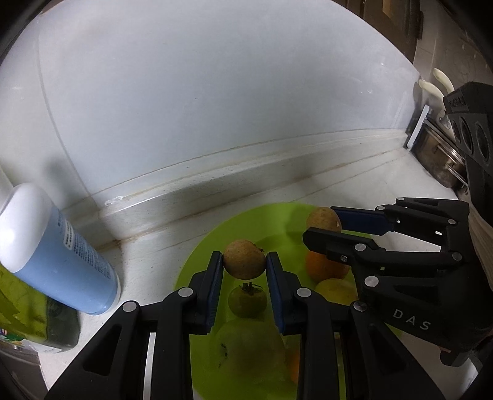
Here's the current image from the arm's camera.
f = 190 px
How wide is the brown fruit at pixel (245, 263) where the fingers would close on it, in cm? 2.7 cm
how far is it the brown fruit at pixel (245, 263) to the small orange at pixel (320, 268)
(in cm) 7.1 cm
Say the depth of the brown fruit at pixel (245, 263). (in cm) 10.9 cm
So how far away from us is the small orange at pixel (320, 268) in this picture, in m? 0.140 m
